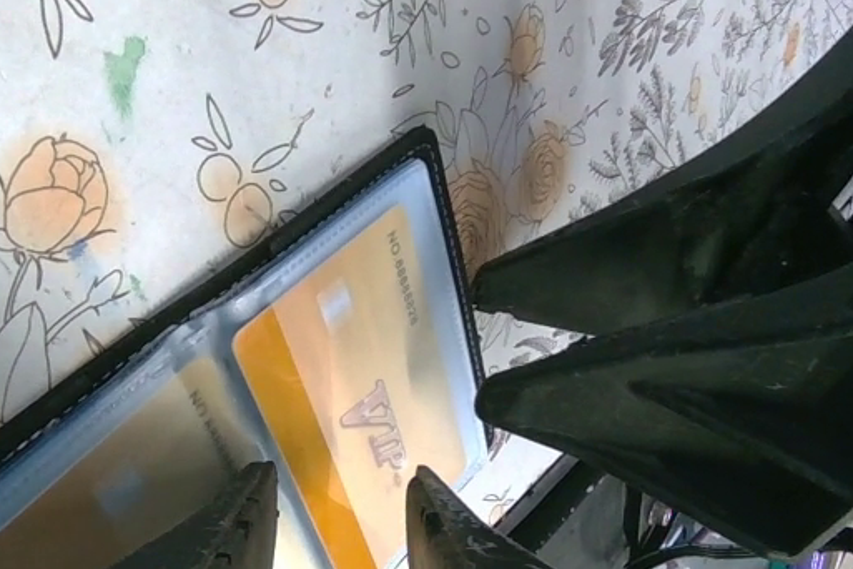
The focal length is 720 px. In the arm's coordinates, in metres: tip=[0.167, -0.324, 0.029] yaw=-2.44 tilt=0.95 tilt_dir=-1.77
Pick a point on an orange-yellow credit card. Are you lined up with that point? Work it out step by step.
Orange-yellow credit card: pixel (336, 353)
Where the gripper would land if it went straight down: (298, 463)
Offset right in the picture ≈ 0.012 m
Offset up in the picture ≈ 0.023 m
Picture right, in the arm's axes = (cos(yaw), sin(yaw)) = (cos(-2.44), sin(-2.44)) = (-0.764, -0.645)
Picture up, in the arm's axes = (-sin(yaw), cos(yaw)) = (0.645, -0.764)
Move = offset right × picture right + offset up × picture up = 0.012 × (-0.764, -0.645) + 0.023 × (0.645, -0.764) = (0.006, -0.025) m
Target = tip + move = (0.167, -0.324) + (0.006, -0.025) = (0.173, -0.349) m
Distance to move = √(0.006² + (-0.025)²) = 0.026 m
Lined up (within 0.02 m)? 0.026 ≥ 0.02, so no
